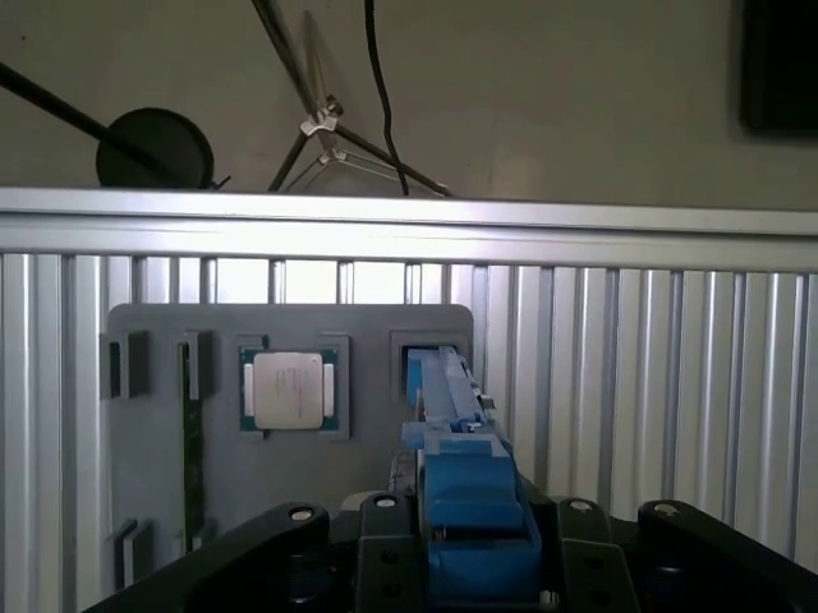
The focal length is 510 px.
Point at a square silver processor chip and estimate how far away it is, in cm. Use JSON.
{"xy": [288, 379], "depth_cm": 26.4}
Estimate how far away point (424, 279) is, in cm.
30.8
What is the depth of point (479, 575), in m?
0.10
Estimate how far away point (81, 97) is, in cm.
105.8
